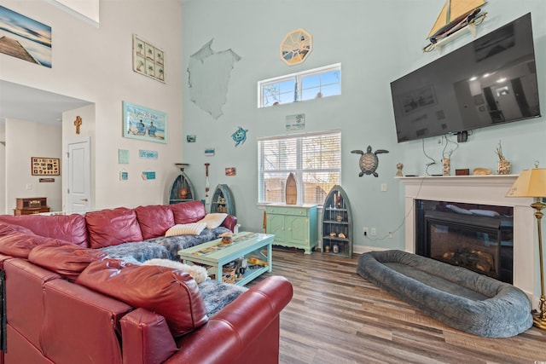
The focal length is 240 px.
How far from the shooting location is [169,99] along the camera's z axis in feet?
18.4

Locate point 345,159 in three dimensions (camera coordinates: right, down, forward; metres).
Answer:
(1.23, -0.38, 4.16)

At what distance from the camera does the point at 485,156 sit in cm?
274

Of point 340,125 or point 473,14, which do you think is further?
point 340,125

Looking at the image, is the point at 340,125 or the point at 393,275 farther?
the point at 340,125

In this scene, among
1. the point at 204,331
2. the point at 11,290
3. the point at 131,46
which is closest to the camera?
the point at 204,331

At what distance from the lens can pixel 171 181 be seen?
5691 millimetres

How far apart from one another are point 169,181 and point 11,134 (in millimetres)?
3280

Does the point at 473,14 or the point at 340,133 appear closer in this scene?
the point at 473,14

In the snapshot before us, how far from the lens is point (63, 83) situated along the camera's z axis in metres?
3.84

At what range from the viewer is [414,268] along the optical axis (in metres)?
3.02

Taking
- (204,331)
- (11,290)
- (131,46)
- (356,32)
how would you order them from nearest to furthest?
1. (204,331)
2. (11,290)
3. (356,32)
4. (131,46)

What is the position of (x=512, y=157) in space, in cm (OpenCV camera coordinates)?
(246, -25, 251)

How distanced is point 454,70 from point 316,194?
260 cm

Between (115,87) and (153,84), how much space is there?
865 mm

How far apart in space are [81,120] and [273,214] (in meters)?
3.91

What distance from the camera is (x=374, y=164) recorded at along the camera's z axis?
12.9 ft

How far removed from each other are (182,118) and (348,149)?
4.04 m

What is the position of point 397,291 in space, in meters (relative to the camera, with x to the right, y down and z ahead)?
(1.26, 1.11, 2.47)

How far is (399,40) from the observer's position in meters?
3.69

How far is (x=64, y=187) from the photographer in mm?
4738

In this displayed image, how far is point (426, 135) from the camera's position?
3.21 m

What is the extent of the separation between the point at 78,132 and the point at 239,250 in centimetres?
404
